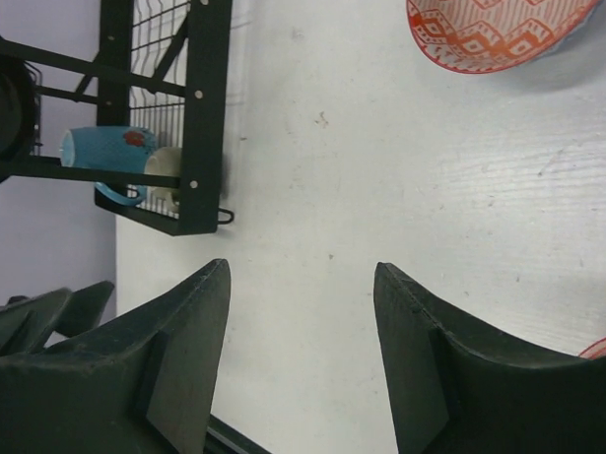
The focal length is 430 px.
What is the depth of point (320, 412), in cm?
40.8
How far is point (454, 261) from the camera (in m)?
0.309
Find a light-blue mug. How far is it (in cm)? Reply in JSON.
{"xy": [101, 148], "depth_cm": 54.6}
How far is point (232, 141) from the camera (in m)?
0.509
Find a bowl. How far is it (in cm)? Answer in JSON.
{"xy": [488, 25], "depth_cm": 27.7}
